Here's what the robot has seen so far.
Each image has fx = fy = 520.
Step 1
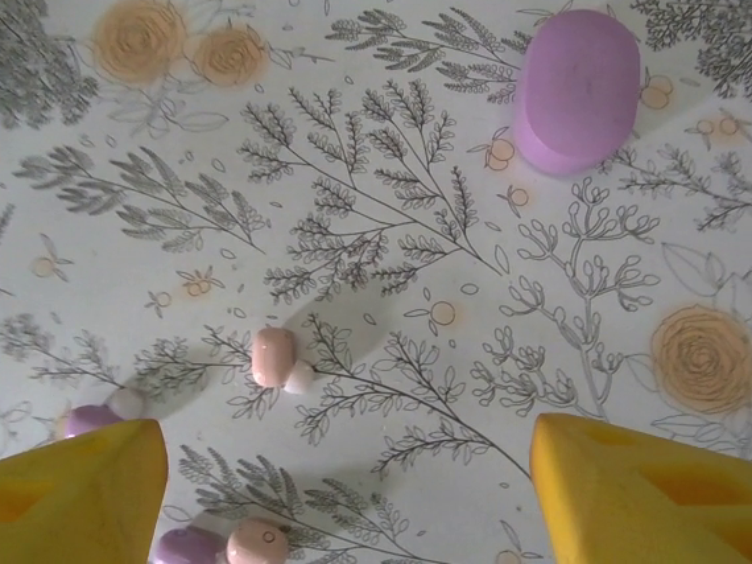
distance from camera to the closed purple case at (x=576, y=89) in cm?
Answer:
~18.1 cm.
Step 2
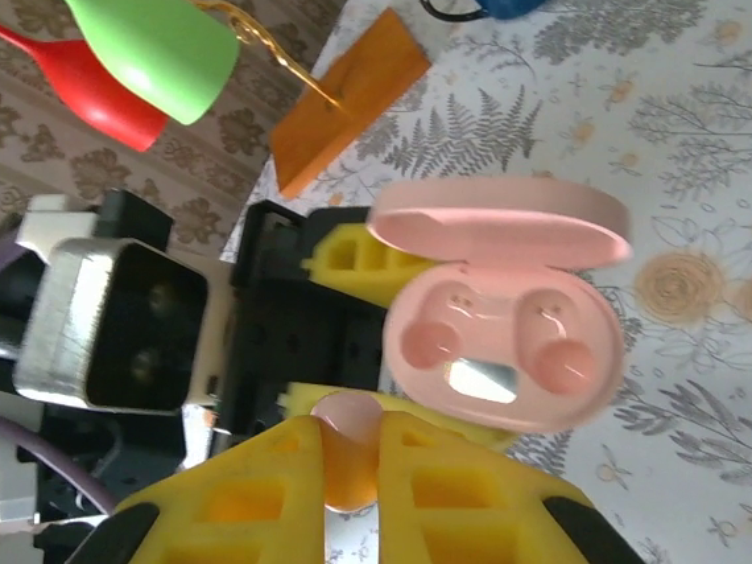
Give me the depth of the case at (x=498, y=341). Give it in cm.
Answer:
~12.5 cm.
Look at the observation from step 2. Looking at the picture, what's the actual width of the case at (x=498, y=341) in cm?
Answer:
~5.5 cm.
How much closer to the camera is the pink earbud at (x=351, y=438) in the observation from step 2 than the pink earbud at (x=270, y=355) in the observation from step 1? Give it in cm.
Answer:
9.8 cm.
